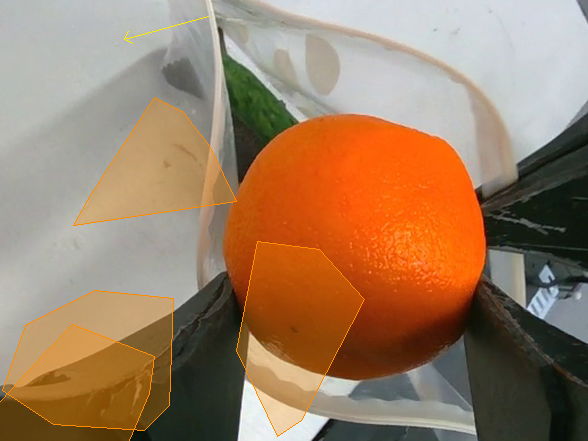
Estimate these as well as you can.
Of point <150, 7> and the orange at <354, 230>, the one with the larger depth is point <150, 7>.
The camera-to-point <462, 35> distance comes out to 0.47 m.
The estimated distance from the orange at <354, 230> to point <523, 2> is 0.52 m.
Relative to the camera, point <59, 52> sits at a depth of 0.34 m.
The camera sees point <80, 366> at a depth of 0.09 m.
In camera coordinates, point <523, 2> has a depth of 0.51 m.
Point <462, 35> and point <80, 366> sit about 0.48 m from each other.
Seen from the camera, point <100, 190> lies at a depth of 0.34 m.
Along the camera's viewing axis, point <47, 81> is 0.33 m out.
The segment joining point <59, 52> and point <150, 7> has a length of 0.07 m.
